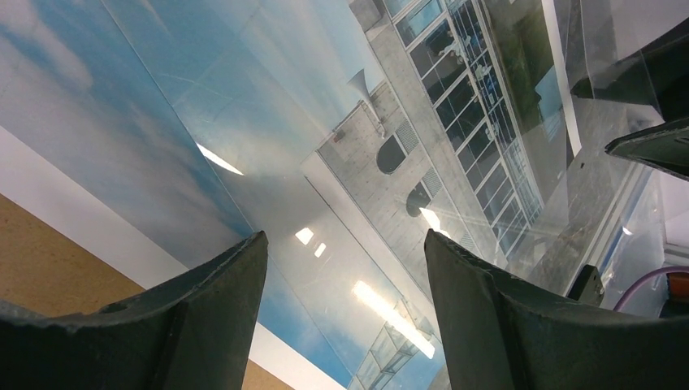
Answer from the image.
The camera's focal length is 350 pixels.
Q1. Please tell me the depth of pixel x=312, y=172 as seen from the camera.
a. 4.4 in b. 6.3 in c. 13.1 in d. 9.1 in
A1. b.

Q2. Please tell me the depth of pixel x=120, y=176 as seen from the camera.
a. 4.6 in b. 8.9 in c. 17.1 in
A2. a.

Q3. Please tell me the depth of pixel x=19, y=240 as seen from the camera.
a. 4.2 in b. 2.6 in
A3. a.

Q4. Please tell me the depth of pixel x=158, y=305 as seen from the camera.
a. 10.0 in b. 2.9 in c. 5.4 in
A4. b.

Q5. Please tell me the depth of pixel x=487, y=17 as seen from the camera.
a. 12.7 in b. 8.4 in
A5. b.

